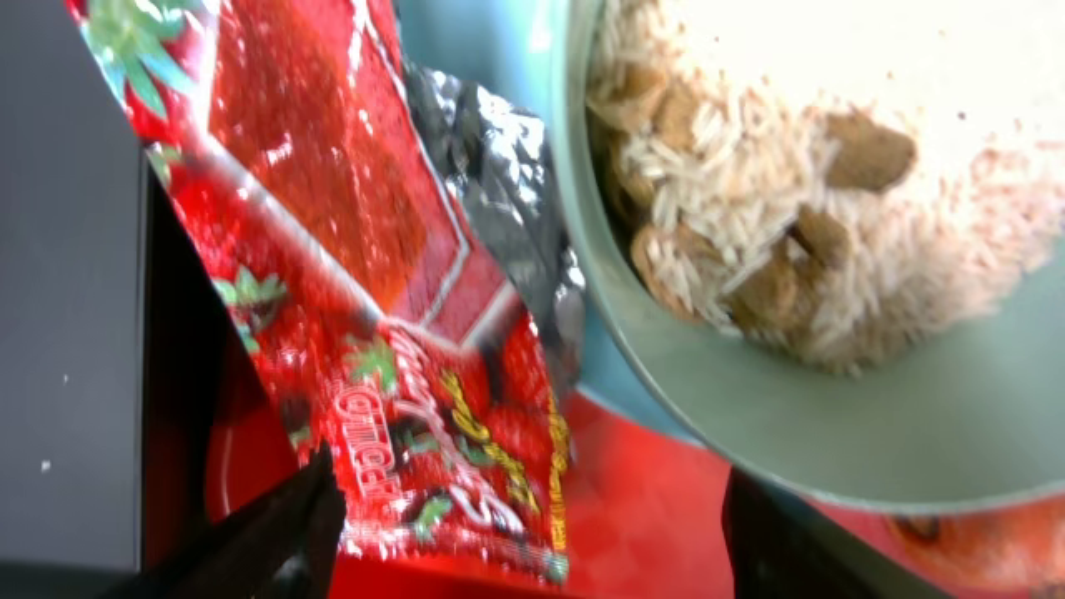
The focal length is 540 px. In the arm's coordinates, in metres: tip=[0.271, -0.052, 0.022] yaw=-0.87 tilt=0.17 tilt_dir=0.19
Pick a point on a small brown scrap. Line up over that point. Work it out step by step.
Small brown scrap: at (877, 152)
Where the gripper would land: (525, 471)
Error right in the picture ≈ 0.056 m
Error up in the picture ≈ 0.059 m
Picture right, in the arm's axes = (cos(yaw), sin(yaw)) = (cos(-0.87), sin(-0.87)) = (0.645, -0.764)
Picture up, in the arm's axes = (-sin(yaw), cos(yaw)) = (0.764, 0.645)
Move = error right · picture right + error up · picture up = 0.056 · (0.645, -0.764) + 0.059 · (0.764, 0.645) = (0.081, -0.005) m
Target = tip + move = (0.271, -0.052) + (0.081, -0.005) = (0.352, -0.057) m
Length of the move = √(0.081² + (-0.005)²) = 0.081 m
Already lined up (within 0.02 m)? 0.081 ≥ 0.02, so no
